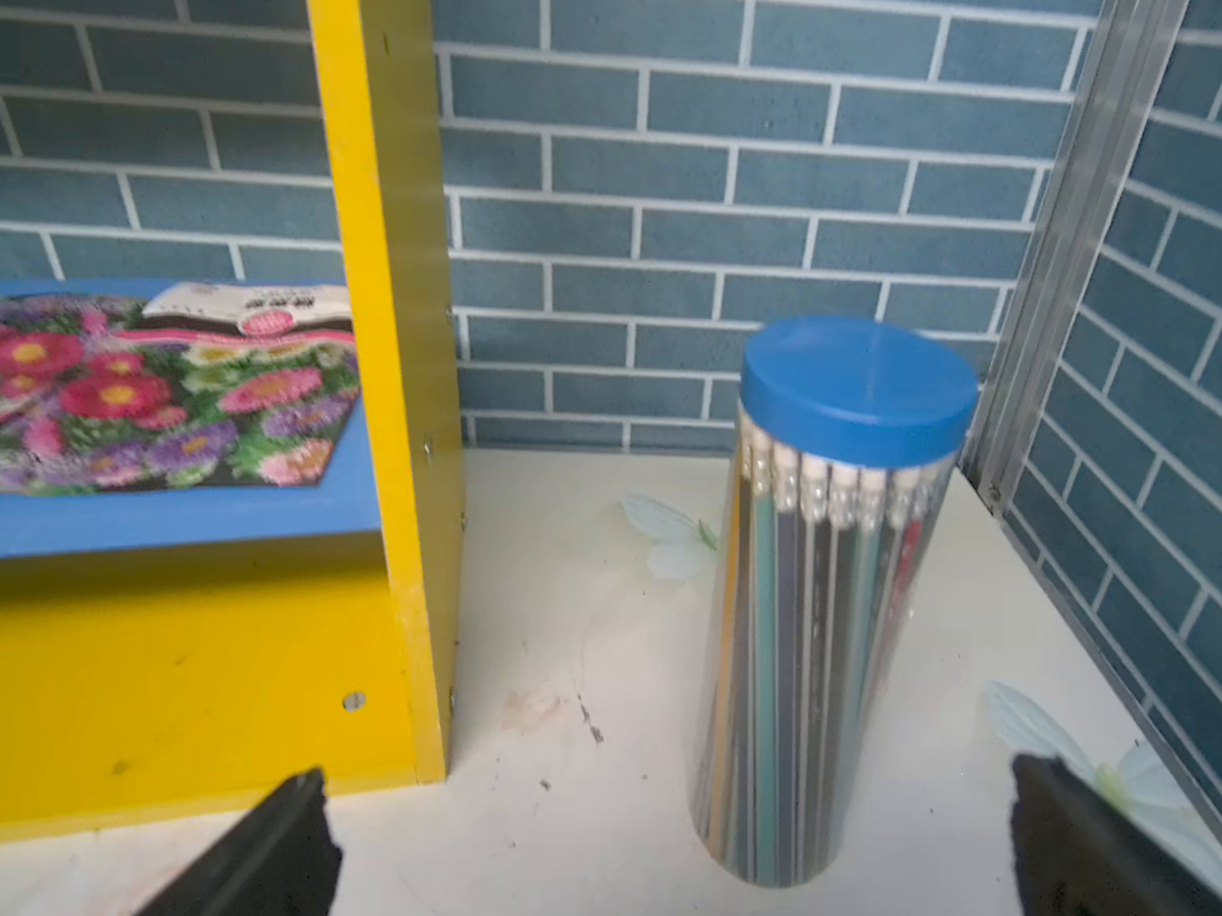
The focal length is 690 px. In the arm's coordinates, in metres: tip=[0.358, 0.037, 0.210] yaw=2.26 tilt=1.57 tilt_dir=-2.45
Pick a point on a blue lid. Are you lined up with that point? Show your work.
Blue lid: at (860, 388)
Where the gripper would land if it went straight down: below the image
Offset right in the image ≈ 0.056 m
Offset up in the image ≈ 0.112 m
Image right, in the arm's axes = (cos(yaw), sin(yaw)) = (cos(2.26), sin(2.26)) = (-0.636, 0.772)
Image up, in the arm's axes = (-sin(yaw), cos(yaw)) = (-0.772, -0.636)
Move = offset right · image right + offset up · image up = 0.056 · (-0.636, 0.772) + 0.112 · (-0.772, -0.636) = (-0.122, -0.028) m
Target = tip + move = (0.358, 0.037) + (-0.122, -0.028) = (0.236, 0.009) m
Length of the move = √((-0.122)² + (-0.028)²) = 0.125 m
Lined up (within 0.02 m)? 0.125 ≥ 0.02, so no
